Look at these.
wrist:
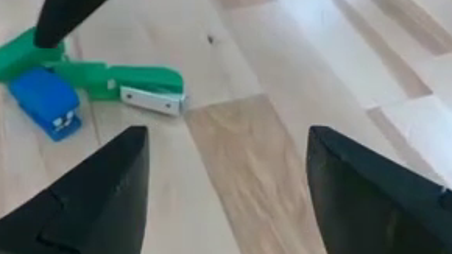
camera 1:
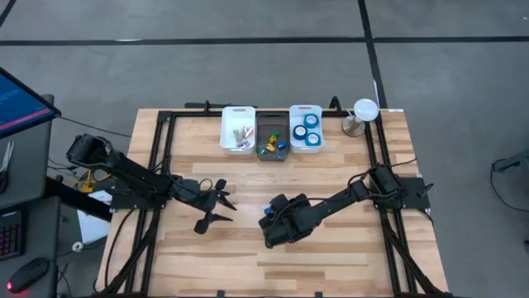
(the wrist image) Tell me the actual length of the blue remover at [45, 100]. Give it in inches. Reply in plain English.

The true length of the blue remover at [45, 100], not its pixel size, is 1.5in.

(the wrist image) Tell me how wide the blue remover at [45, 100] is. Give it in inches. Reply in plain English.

The breadth of the blue remover at [45, 100] is about 0.9in.

